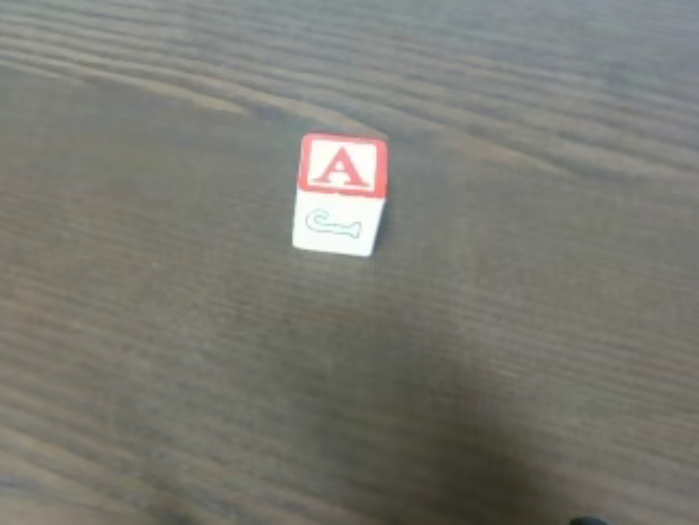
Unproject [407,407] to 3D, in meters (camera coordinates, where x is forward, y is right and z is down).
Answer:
(0.228, 0.018, 0.047)

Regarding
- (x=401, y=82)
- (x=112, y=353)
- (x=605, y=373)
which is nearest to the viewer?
(x=112, y=353)

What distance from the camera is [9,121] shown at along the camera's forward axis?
0.948ft

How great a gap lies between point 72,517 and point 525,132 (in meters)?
0.241

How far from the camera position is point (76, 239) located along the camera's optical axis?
0.253 metres

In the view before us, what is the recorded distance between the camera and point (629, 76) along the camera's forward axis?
355mm

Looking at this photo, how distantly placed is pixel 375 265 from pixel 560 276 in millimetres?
67

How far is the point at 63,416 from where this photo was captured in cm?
20.8

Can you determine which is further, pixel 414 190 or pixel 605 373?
pixel 414 190

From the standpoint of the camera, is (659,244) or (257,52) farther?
(257,52)

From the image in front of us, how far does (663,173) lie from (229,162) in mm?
178

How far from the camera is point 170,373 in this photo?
223mm

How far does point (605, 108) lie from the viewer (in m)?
0.338

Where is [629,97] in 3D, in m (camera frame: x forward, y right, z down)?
(0.344, 0.123, -0.073)

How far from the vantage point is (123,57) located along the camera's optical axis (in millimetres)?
325

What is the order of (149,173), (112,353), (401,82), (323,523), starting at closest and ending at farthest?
(323,523) < (112,353) < (149,173) < (401,82)

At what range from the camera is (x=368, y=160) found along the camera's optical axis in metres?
0.250

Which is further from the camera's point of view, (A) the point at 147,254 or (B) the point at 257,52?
(B) the point at 257,52

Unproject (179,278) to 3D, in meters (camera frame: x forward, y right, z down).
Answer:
(0.248, -0.062, 0.006)

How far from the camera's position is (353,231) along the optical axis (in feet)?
0.830

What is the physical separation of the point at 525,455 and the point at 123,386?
0.420 ft

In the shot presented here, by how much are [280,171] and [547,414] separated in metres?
0.137

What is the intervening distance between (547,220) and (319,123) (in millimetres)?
102
